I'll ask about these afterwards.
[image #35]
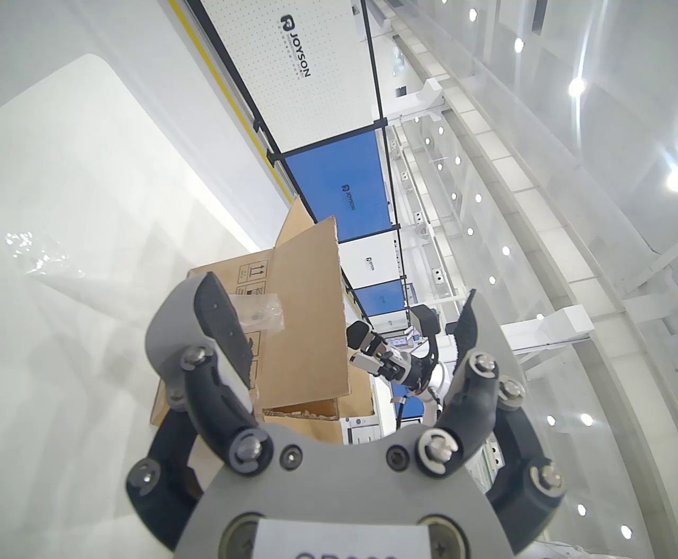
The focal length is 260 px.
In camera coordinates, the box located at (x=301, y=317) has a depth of 0.29m.
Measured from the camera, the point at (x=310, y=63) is 1.88m away.
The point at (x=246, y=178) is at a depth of 1.97m.
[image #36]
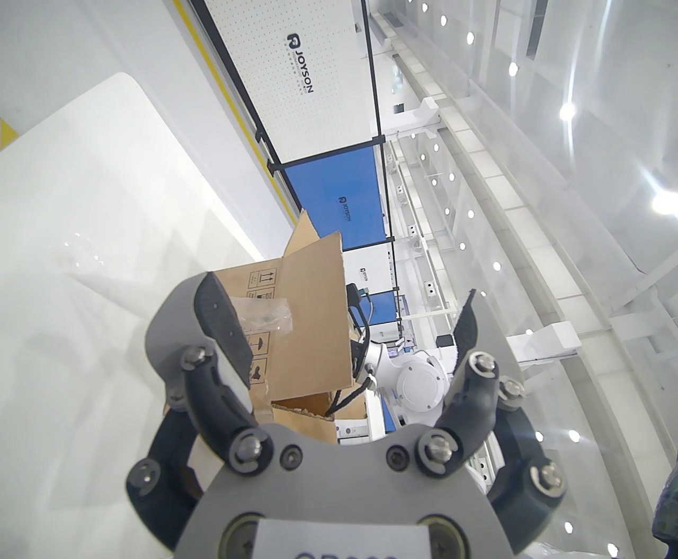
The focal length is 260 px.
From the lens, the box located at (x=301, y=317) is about 0.34m away.
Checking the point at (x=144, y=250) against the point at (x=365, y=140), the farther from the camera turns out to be the point at (x=365, y=140).
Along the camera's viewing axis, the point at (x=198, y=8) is 1.54m out.
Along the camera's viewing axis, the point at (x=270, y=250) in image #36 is 2.30m out.
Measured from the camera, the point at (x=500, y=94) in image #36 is 5.09m away.
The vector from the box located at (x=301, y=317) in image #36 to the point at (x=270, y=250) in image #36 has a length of 2.07m.
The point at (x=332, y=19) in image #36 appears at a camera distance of 1.66m.
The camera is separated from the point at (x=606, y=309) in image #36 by 4.05m.
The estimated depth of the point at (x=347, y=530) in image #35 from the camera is 0.05m.
